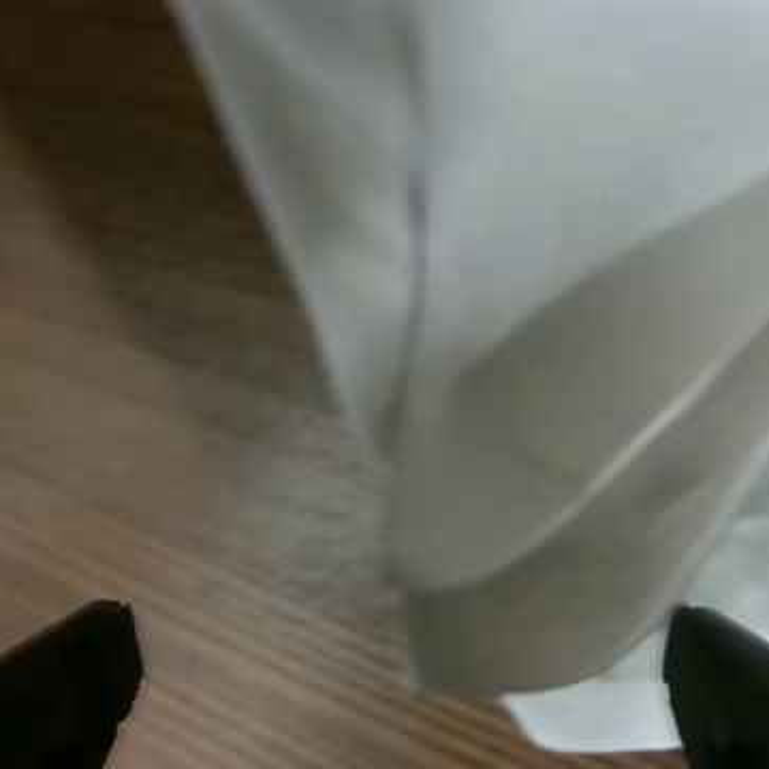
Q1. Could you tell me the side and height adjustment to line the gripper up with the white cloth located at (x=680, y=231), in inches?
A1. Right by 1.6 in, up by 1.9 in.

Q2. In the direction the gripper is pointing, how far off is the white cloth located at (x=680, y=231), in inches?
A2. ~1.1 in.

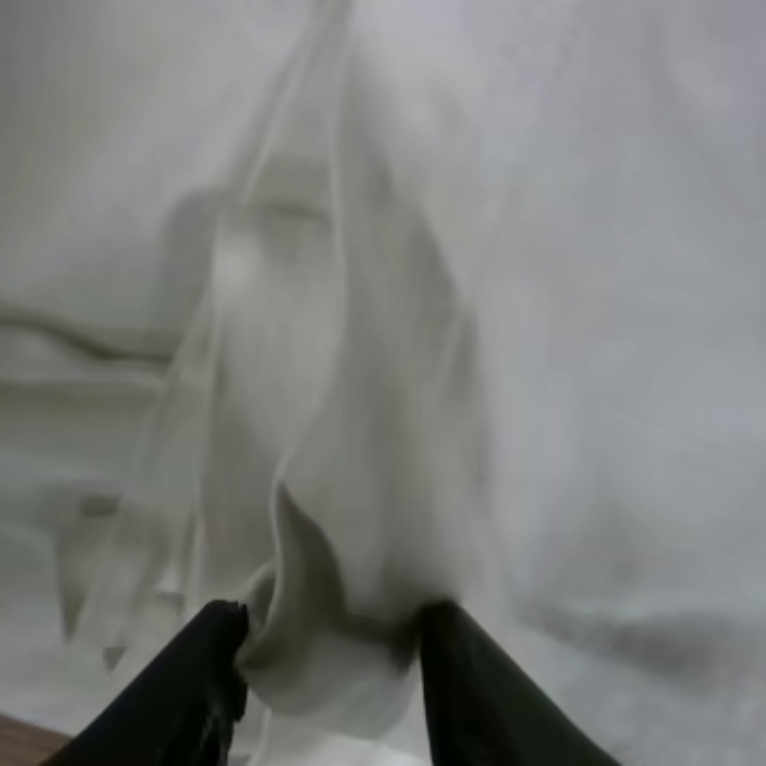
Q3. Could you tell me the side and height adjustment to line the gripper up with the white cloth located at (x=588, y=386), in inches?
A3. Right by 1.5 in, up by 1.0 in.

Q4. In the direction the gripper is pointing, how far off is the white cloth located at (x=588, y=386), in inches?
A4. ~1.0 in.

